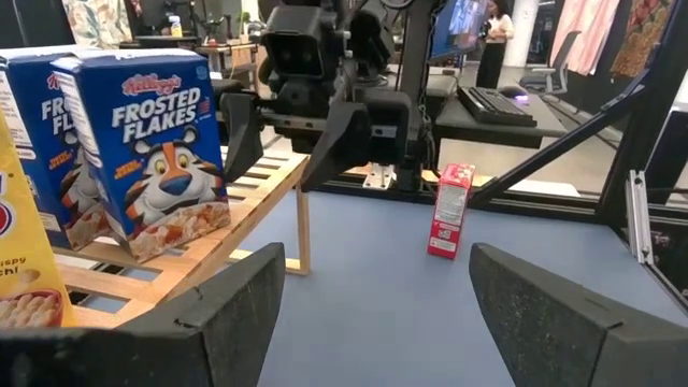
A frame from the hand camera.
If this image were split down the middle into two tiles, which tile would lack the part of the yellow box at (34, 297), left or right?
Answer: right
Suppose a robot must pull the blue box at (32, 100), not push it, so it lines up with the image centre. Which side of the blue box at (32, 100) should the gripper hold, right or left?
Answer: right
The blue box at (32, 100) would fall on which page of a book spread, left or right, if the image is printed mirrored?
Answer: right
